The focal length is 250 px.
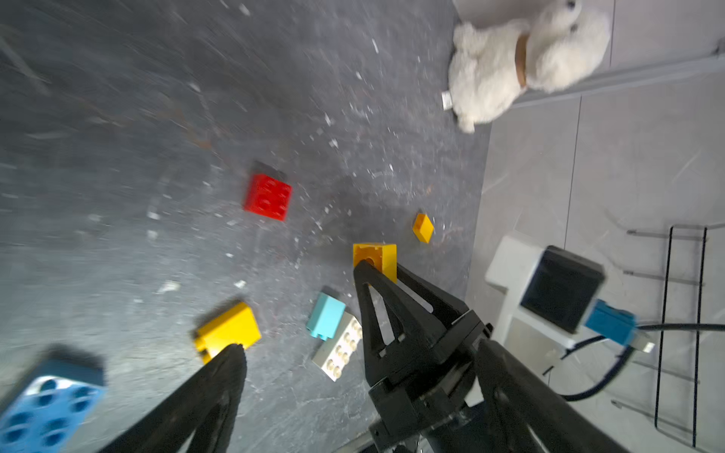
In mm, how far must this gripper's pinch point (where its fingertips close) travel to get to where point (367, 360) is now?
85

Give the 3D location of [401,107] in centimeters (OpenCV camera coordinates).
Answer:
(5.9, -15.3, 37.9)

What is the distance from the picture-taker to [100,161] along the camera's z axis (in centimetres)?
15.7

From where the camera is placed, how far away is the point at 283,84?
0.24m

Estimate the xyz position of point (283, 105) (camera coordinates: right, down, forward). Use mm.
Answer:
(-75, -100, 243)

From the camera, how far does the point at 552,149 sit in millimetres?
633

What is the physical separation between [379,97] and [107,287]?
0.32 m

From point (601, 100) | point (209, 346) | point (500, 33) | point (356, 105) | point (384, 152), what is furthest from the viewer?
point (601, 100)

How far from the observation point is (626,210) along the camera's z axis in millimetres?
524

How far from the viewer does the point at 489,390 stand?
0.09 m

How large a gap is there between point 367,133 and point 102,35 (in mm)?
242

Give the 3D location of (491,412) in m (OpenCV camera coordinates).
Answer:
(0.045, 0.063, 0.088)

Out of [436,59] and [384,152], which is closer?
[384,152]

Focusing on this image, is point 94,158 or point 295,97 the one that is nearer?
point 94,158

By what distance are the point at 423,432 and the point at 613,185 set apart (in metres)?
0.68

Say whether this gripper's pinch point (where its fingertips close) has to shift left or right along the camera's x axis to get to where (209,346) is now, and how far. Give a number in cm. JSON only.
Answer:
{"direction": "left", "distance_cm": 11.8}

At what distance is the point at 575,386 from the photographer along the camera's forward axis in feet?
1.70

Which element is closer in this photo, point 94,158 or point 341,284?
point 94,158

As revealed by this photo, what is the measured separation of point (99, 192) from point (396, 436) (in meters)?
0.22

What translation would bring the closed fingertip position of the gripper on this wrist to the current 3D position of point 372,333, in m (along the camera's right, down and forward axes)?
(0.008, 0.025, 0.080)

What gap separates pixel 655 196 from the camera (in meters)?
0.50

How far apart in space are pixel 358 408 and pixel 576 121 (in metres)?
0.75

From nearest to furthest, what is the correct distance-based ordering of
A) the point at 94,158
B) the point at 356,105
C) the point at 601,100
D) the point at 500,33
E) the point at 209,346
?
the point at 94,158, the point at 209,346, the point at 356,105, the point at 500,33, the point at 601,100

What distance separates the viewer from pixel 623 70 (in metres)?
0.55

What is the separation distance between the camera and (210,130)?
0.657 feet

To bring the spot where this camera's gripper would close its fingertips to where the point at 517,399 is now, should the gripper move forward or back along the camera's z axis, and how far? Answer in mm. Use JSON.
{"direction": "back", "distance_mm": 22}

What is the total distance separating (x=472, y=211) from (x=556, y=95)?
359 millimetres
